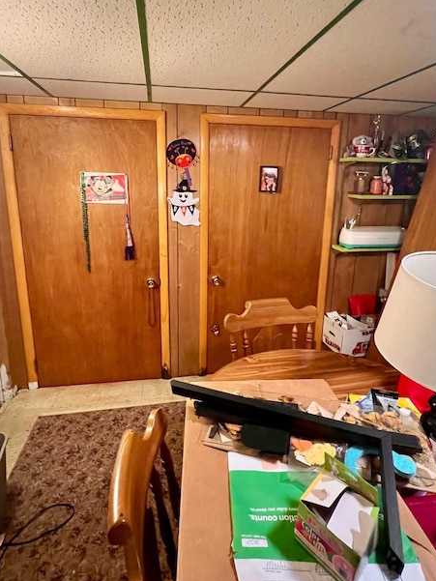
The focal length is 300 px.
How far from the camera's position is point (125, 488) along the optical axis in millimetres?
753

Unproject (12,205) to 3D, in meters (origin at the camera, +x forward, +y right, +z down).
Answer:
(1.95, -1.40, -0.60)

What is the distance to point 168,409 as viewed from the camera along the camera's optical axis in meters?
2.31

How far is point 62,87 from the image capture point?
1583 millimetres

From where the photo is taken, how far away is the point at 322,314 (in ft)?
8.49

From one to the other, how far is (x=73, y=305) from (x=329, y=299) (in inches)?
80.7

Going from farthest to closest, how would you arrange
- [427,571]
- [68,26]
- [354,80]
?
[354,80] > [68,26] > [427,571]

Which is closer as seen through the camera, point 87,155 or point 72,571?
point 72,571

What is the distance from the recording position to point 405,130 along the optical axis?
2.17 metres

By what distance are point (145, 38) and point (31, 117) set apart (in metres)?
1.28

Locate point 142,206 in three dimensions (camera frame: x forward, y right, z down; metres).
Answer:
(2.11, -0.55, -0.64)

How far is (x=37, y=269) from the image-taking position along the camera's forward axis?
2.14m

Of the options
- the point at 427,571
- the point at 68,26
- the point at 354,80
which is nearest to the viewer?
the point at 427,571

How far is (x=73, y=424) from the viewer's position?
7.01 ft

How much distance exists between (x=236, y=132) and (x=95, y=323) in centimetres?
179

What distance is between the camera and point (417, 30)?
922mm

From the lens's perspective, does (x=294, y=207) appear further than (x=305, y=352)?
Yes

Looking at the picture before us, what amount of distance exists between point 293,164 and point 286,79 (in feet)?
2.48

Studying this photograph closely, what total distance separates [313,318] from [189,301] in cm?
99

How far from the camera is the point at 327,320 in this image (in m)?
2.49

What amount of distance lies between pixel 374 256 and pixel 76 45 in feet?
7.98

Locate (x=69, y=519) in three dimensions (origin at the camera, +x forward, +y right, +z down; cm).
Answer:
(160, -73, 109)

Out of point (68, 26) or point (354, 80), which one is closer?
point (68, 26)
